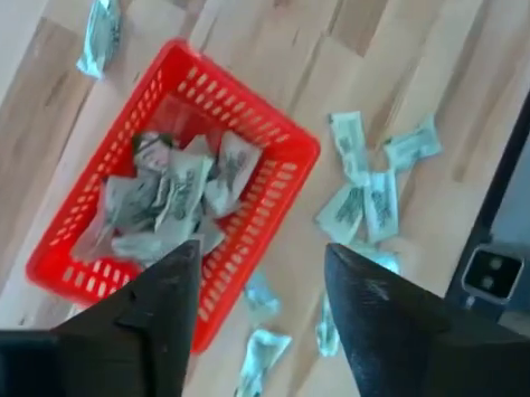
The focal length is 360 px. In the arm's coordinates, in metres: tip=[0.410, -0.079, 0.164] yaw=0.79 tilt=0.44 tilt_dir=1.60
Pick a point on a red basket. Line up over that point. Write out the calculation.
Red basket: at (183, 76)
Going straight down, the gripper lands at: (188, 222)
Error right in the image ≈ -0.003 m
Error up in the image ≈ 0.093 m
Image right, in the arm's axes = (cos(yaw), sin(yaw)) = (cos(0.79), sin(0.79)) = (0.704, 0.710)
Image up, in the arm's axes = (-sin(yaw), cos(yaw)) = (-0.710, 0.704)
Move = error right × image right + error up × image up = -0.003 × (0.704, 0.710) + 0.093 × (-0.710, 0.704) = (-0.068, 0.063) m
Target = tip + move = (0.410, -0.079) + (-0.068, 0.063) = (0.342, -0.016) m
Distance to move = √((-0.068)² + 0.063²) = 0.093 m
Lined up before moving (within 0.02 m)? 0.093 ≥ 0.02, so no
